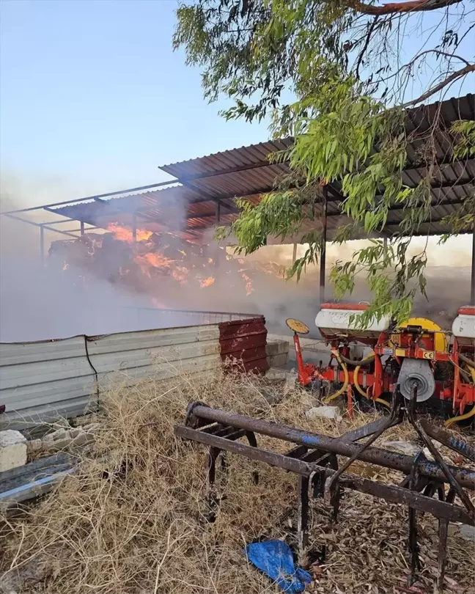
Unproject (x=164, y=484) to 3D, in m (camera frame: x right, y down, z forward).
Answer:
(-0.56, 1.44, 2.80)

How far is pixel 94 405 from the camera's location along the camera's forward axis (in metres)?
3.99

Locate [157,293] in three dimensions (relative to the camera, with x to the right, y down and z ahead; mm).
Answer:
(-2732, -112, 12430)

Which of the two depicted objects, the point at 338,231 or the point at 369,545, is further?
the point at 338,231

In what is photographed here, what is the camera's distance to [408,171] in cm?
732

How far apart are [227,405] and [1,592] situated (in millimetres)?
2215

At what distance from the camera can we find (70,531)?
245 cm

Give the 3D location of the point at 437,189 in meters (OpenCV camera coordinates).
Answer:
(4.56, -2.45, 8.34)

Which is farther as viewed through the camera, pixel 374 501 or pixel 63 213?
pixel 63 213

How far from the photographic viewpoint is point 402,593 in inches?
82.7

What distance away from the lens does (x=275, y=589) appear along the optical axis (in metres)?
2.11

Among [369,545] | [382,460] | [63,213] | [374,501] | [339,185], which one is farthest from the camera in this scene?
[63,213]

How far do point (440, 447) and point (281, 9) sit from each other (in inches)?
184

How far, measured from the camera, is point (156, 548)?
92.0 inches

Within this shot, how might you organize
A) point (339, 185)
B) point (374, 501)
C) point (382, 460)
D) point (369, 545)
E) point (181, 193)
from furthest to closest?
point (181, 193)
point (339, 185)
point (374, 501)
point (369, 545)
point (382, 460)

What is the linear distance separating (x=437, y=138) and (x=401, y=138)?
430 cm

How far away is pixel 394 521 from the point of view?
9.06 ft

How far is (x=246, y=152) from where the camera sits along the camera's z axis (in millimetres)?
7109

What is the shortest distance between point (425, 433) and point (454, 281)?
1458 centimetres

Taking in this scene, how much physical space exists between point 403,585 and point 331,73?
3947 millimetres

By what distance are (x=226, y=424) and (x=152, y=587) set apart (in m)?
1.02

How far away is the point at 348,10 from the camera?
3.84m

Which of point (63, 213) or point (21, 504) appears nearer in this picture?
point (21, 504)
